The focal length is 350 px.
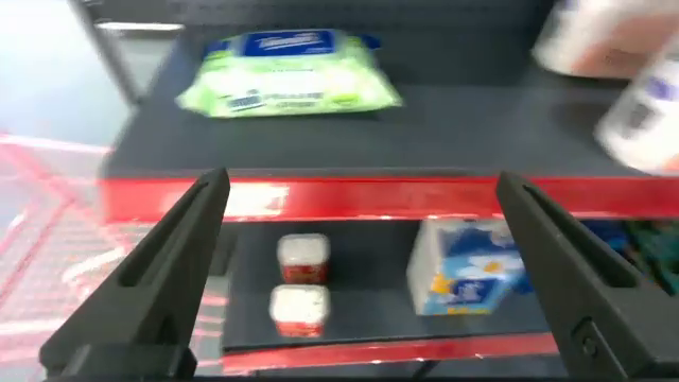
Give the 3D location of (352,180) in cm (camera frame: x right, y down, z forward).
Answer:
(1.3, -1.1, 28.7)

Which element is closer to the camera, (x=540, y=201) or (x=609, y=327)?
(x=609, y=327)

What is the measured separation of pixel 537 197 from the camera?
0.10 m

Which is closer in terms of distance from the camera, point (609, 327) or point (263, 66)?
point (609, 327)

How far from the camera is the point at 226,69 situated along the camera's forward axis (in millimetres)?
303

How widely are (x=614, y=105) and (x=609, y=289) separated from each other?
1.253ft

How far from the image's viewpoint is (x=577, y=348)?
8.1cm

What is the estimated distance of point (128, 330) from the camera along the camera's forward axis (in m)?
0.07

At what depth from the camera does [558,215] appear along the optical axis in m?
0.10

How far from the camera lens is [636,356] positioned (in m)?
0.06

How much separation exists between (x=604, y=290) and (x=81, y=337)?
0.350ft

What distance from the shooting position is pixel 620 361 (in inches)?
2.66

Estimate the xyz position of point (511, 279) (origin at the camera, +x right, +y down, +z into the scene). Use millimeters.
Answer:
(270, 131, 532)

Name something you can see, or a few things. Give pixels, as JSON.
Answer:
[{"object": "blue-and-white carton", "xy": [466, 264]}]

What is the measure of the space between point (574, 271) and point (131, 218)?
314mm

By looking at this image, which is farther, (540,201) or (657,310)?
(540,201)

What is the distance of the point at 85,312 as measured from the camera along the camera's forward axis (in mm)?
71
